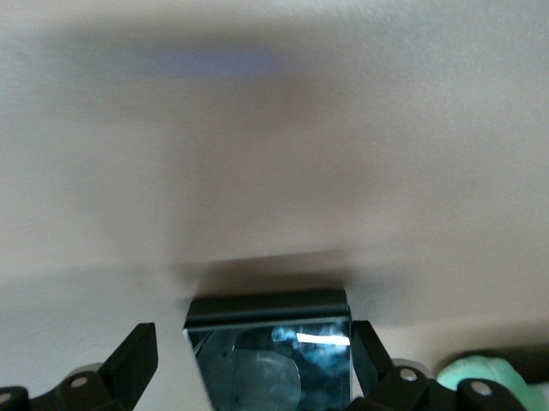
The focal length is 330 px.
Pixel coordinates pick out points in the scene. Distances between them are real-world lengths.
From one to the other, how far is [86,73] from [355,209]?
0.106 m

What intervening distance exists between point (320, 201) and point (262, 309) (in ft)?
0.176

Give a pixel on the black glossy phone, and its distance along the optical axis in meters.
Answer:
[270, 360], 0.145 meters

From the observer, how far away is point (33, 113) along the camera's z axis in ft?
0.375

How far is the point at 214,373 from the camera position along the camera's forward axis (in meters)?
0.148

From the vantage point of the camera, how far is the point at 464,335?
161 millimetres

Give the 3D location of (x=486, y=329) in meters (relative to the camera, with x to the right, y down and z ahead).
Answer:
(0.102, 0.059, 0.159)

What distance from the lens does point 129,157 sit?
0.121 metres

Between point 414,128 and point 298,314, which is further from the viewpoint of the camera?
point 298,314

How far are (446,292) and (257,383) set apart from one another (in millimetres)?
95

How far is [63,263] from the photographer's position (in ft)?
0.471

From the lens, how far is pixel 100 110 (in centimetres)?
11.4

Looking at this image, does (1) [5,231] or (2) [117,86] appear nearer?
(2) [117,86]

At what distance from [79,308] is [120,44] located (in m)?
0.120

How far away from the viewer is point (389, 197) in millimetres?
128

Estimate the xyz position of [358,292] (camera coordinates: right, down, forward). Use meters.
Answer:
(0.037, 0.039, 0.149)

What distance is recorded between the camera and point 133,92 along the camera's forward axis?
0.111m

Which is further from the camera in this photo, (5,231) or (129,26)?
(5,231)
